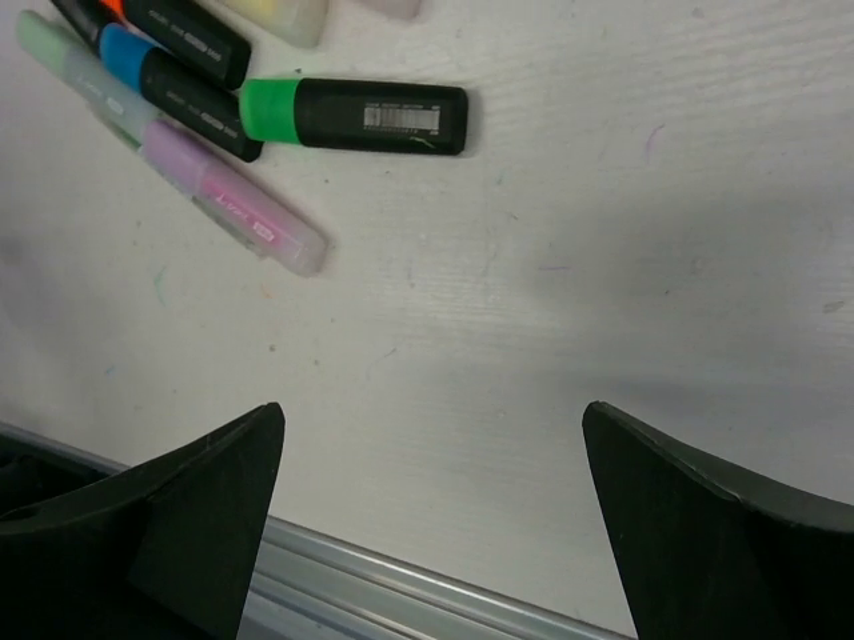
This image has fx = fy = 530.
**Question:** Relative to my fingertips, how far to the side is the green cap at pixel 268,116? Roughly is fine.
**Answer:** Left 7 cm.

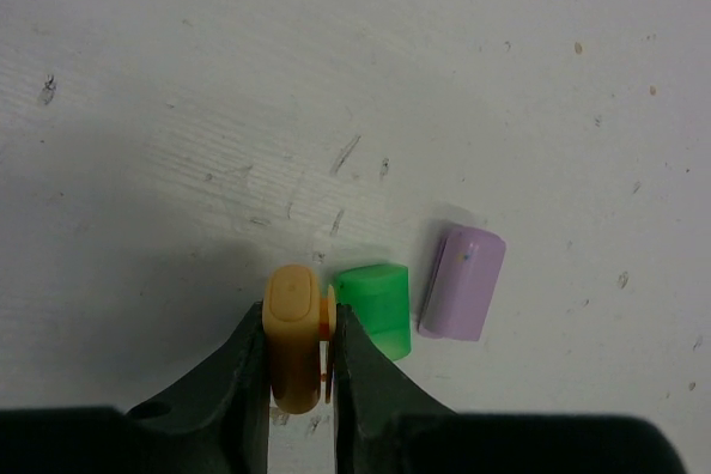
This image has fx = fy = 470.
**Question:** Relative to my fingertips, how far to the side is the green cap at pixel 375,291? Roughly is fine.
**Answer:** Right 2 cm.

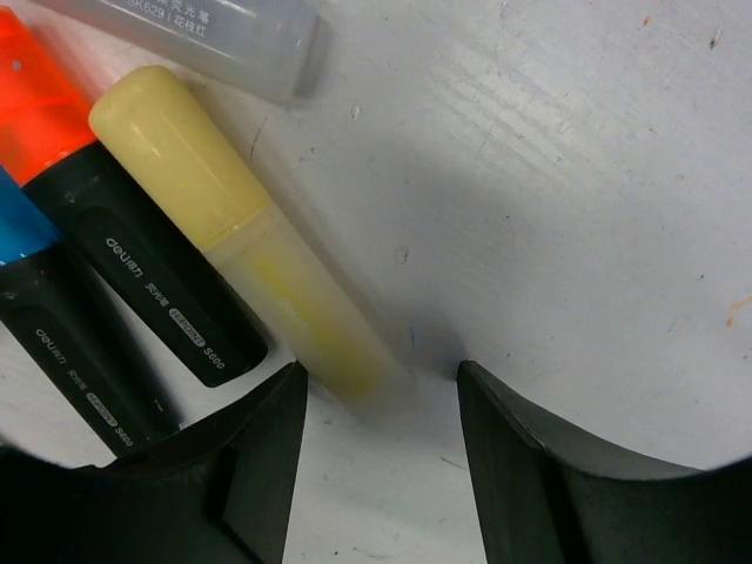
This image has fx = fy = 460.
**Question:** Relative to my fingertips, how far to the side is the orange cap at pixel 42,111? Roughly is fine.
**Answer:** Left 8 cm.

